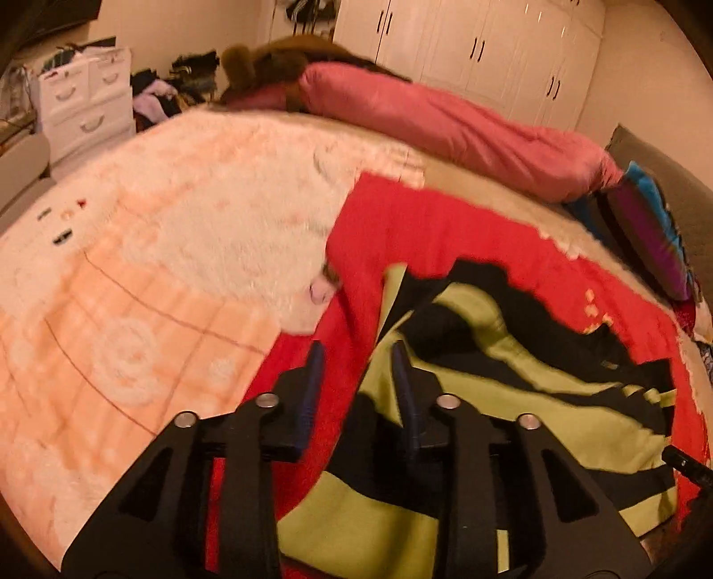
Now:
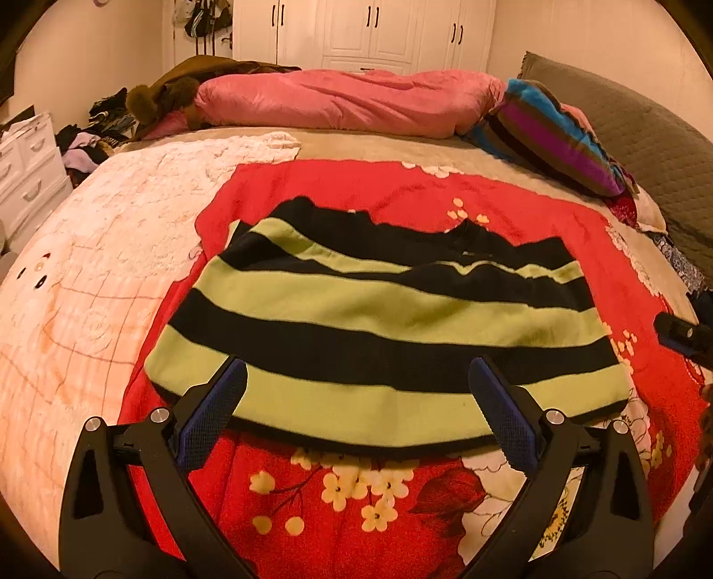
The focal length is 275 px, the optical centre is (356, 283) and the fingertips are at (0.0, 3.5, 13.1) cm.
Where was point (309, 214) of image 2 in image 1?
[505, 294]
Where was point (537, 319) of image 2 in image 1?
[653, 444]
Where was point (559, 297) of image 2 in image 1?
[661, 422]
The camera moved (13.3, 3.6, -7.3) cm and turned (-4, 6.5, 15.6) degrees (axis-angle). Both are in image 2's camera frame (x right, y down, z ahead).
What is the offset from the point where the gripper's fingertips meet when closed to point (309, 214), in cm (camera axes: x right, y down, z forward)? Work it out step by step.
Same point in image 1: (505, 294)
Lens distortion: too large to triangulate
Estimated depth: about 26.4 cm
Right of the camera: about -4.7 cm
Down from the camera: about -6.9 cm
Offset = (right, down, depth) - fingertips = (-4.7, -6.9, 26.4) - (0.0, 3.5, 13.1) = (-4.7, -10.4, 13.3) cm
Between the fingers? no
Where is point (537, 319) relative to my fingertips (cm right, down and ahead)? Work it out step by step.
Same point in image 1: (653, 444)
Lens distortion: too large to triangulate
Estimated depth: about 21.3 cm
Right of the camera: about 16.8 cm
Down from the camera: about 3.3 cm
Offset = (right, down, depth) - fingertips = (16.8, 3.3, 21.3) - (0.0, 3.5, 13.1) = (16.8, -0.2, 8.2) cm
Between the fingers? no
